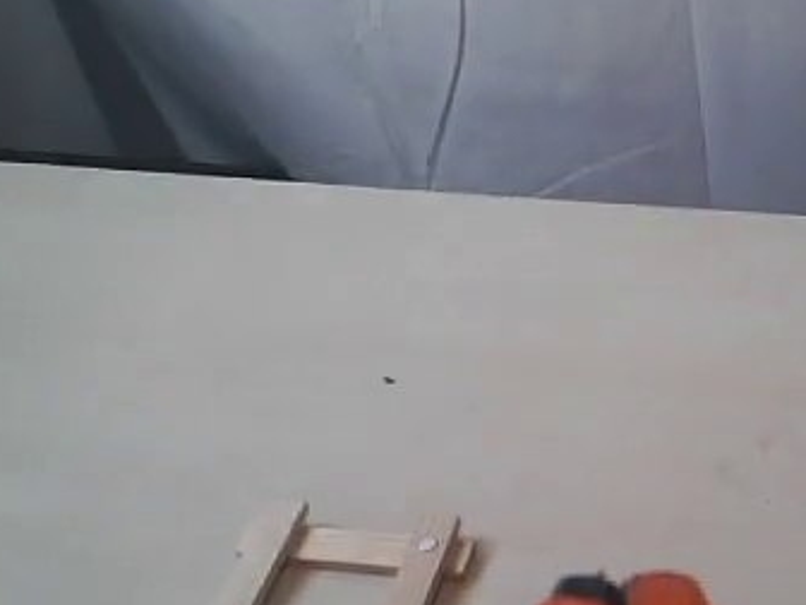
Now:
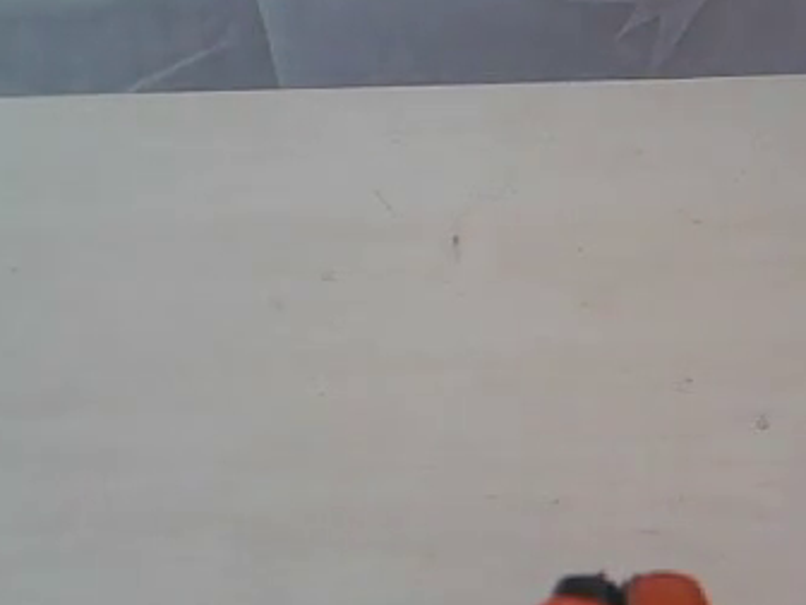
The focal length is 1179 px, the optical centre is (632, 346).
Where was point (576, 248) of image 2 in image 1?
out of view
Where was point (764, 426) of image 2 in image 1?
out of view
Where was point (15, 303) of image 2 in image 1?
[512, 432]
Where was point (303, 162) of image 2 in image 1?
[742, 302]
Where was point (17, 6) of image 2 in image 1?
[499, 96]
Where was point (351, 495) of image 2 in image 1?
out of view
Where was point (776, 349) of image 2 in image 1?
out of view
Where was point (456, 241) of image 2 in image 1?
out of view
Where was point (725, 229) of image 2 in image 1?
out of view
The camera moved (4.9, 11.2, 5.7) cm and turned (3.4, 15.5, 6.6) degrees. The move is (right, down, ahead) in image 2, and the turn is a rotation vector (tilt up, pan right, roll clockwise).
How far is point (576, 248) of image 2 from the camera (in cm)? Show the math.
Same point in image 1: out of view, so can't triangulate
Depth ≈ 52.7 cm
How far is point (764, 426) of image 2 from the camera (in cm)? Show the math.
Same point in image 1: out of view, so can't triangulate
Depth ≈ 42.1 cm
